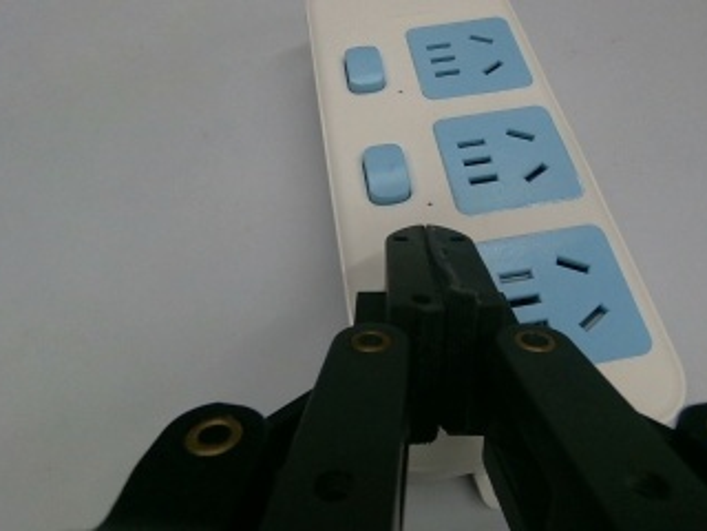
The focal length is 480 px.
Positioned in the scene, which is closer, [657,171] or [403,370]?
[403,370]

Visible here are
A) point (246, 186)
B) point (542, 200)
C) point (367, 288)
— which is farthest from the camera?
point (246, 186)

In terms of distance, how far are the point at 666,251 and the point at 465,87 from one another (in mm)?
81

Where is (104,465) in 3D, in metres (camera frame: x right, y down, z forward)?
(-0.065, 0.053, 0.131)

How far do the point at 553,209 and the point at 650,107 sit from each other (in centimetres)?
9.0

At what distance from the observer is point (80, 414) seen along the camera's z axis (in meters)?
0.138

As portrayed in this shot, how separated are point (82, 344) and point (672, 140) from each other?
0.206 m

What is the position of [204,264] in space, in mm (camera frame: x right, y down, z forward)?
(-47, 0, 156)

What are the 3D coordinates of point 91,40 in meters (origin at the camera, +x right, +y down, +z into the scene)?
(-0.112, -0.097, 0.215)

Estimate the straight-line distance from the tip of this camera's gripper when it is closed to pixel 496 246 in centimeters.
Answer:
2.1

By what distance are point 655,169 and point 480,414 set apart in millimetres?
128

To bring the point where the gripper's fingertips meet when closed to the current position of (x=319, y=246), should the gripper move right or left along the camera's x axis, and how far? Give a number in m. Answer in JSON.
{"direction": "left", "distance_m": 0.029}

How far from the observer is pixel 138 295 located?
0.504 feet

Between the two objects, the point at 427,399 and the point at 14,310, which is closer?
the point at 427,399

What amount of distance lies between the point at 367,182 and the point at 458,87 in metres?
0.044

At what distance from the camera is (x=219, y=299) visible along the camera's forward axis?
0.150m

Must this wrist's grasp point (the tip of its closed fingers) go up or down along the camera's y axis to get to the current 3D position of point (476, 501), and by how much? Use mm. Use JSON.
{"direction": "down", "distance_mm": 51}

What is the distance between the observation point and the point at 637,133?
0.164 m

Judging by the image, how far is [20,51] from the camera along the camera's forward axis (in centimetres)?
21.6

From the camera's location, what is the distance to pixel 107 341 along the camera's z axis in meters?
0.147

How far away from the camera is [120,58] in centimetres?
20.8

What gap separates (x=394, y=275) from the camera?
0.085 m

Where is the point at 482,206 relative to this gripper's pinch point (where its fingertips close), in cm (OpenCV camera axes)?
(1.5, -2.3, 0.9)

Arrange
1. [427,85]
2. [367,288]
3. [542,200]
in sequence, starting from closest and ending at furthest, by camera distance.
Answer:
[367,288] → [542,200] → [427,85]

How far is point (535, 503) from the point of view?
64 mm

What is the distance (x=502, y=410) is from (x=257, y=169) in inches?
5.09

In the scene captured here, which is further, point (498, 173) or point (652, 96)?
point (652, 96)
